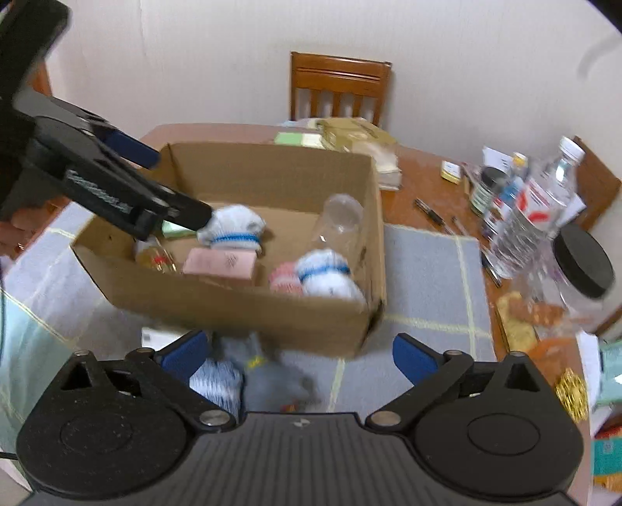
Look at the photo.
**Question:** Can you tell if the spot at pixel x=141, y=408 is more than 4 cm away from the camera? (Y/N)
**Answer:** Y

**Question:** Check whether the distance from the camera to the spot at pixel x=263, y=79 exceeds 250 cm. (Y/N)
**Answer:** N

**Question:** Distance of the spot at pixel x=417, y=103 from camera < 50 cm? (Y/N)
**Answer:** N

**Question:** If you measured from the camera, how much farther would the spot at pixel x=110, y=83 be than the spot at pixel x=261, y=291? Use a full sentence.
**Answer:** How much farther the spot at pixel x=110, y=83 is than the spot at pixel x=261, y=291 from the camera: 89.4 cm.

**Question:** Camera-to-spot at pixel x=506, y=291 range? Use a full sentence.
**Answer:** The spot at pixel x=506, y=291 has a depth from the camera of 33.4 cm.

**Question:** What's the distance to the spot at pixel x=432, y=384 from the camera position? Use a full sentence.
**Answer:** Judging by eye, the spot at pixel x=432, y=384 is 7.0 cm from the camera.

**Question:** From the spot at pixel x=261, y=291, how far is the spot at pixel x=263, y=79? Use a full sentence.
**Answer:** The actual distance between the spot at pixel x=261, y=291 and the spot at pixel x=263, y=79 is close to 116.0 cm.

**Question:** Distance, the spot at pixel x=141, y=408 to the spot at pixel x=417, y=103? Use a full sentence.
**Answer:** The spot at pixel x=141, y=408 and the spot at pixel x=417, y=103 sit about 124.0 cm from each other.

